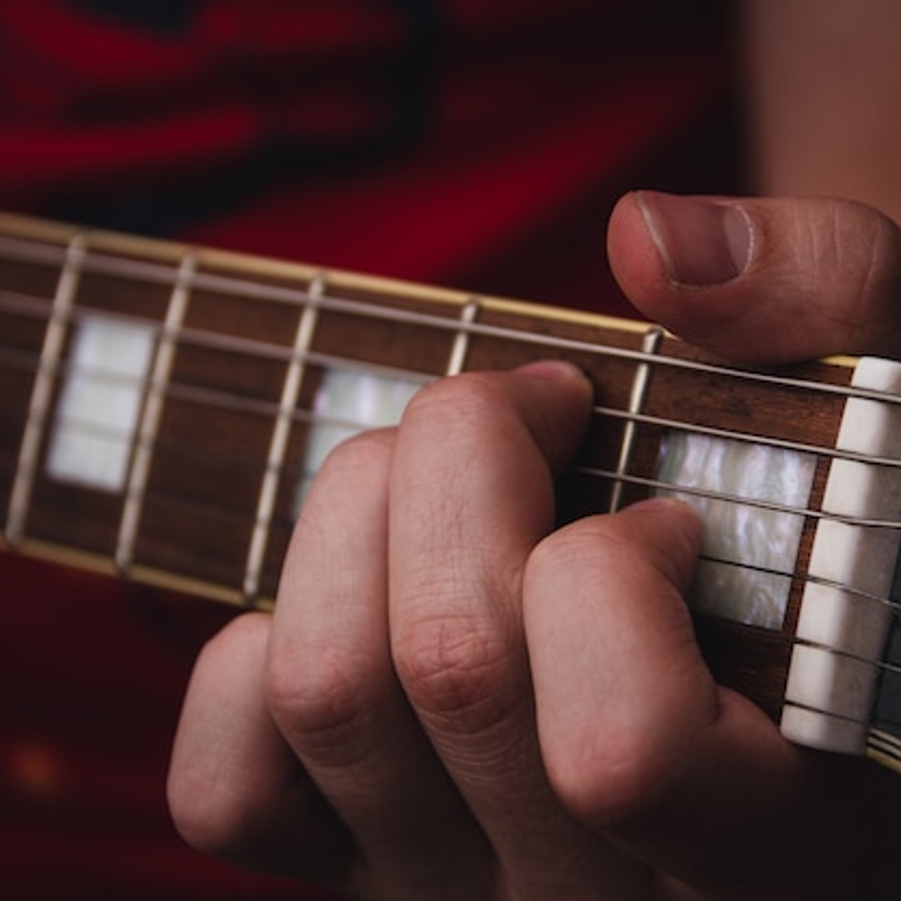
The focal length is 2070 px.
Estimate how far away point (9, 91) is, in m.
0.377
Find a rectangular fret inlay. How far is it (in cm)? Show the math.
Position in the image: (742, 526)
Edges: (724, 439), (763, 627)
Apparent size = √((763 - 724)² + (627 - 439)²) = 192 px
Actual size ≈ 2.2 cm
Depth = focal length · actual size / apparent size = 2070 · 2.2 / 192 = 23.7 cm
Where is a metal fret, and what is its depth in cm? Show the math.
Position in the image: (154, 413)
Edges: (119, 571), (189, 253)
Apparent size = √((189 - 119)² + (571 - 253)²) = 326 px
Actual size ≈ 4.5 cm
Depth = focal length · actual size / apparent size = 2070 · 4.5 / 326 = 28.6 cm
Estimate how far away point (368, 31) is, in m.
0.357
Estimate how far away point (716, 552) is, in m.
0.236
